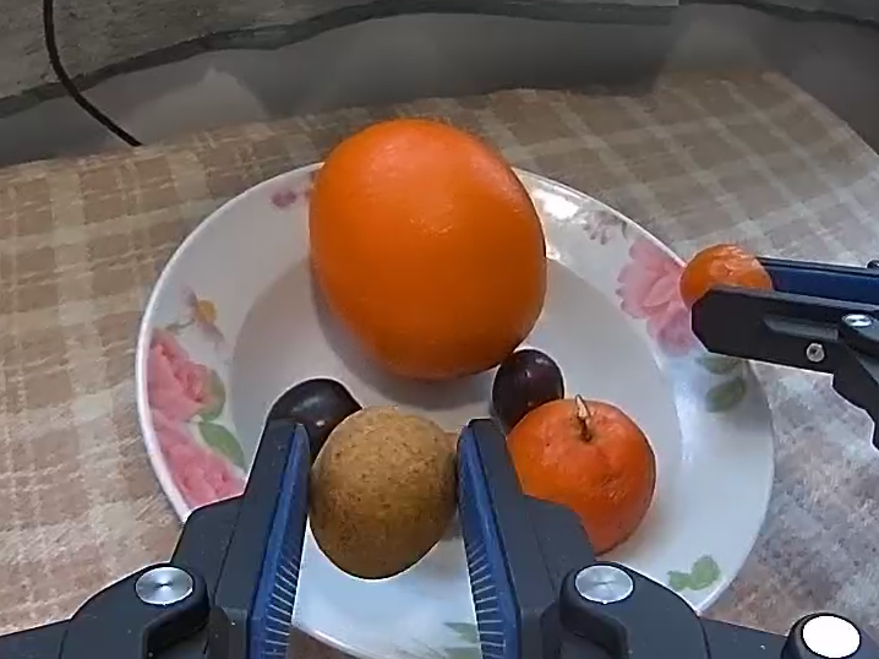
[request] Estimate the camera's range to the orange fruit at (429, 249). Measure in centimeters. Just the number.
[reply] 19.2
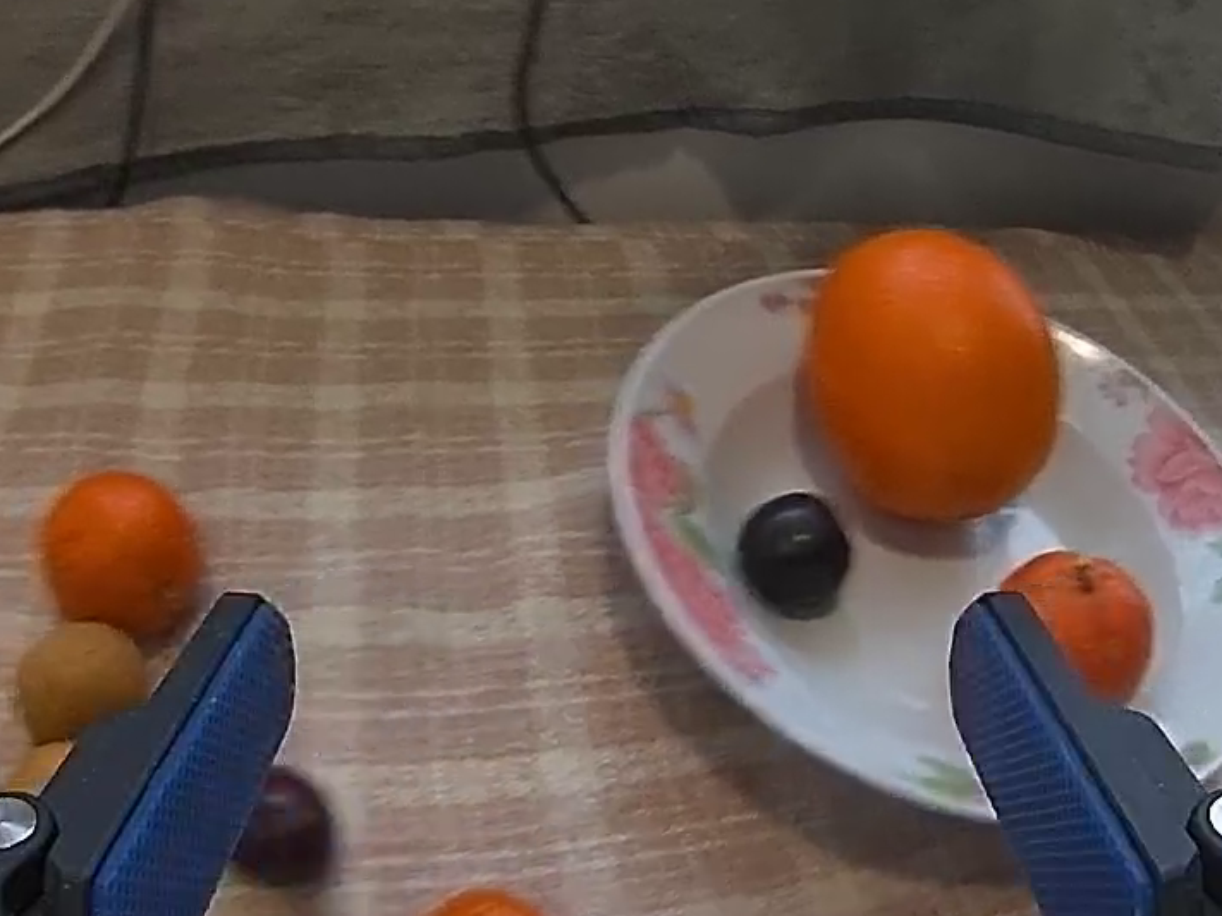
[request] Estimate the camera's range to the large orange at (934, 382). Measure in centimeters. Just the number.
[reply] 24.1
